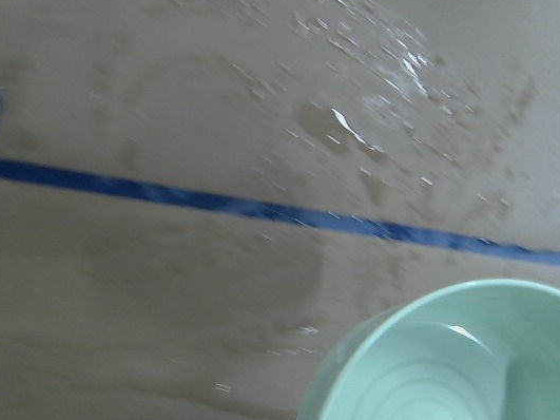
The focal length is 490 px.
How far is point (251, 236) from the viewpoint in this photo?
270mm

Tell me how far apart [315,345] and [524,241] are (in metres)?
0.153

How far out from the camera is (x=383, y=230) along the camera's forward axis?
292 millimetres

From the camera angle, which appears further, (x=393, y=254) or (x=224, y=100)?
(x=393, y=254)

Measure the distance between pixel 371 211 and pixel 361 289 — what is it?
0.046m

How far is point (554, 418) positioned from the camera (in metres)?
0.200

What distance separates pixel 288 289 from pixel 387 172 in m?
0.092

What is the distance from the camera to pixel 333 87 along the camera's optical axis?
0.290 metres

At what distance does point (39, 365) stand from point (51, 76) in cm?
14.5

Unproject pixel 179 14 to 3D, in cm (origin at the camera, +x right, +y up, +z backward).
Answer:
(-5.5, 10.8, -26.8)

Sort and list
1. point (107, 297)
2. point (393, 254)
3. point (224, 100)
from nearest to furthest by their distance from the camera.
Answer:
point (107, 297) → point (224, 100) → point (393, 254)

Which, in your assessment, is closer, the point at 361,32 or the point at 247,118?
the point at 247,118

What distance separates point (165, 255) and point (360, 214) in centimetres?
11.4

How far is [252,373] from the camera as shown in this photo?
265 mm

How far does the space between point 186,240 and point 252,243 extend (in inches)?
1.43

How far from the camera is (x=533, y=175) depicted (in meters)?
0.323

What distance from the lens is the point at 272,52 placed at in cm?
28.1

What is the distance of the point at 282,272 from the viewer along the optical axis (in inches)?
10.76

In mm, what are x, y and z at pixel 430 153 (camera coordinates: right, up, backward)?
(92, 35, -304)

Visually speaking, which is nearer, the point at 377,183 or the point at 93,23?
the point at 93,23

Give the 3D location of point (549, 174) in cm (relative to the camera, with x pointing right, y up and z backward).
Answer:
(17.7, 2.3, -32.7)

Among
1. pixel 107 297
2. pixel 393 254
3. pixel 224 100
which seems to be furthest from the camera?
pixel 393 254

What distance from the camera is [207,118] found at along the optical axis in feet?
0.878
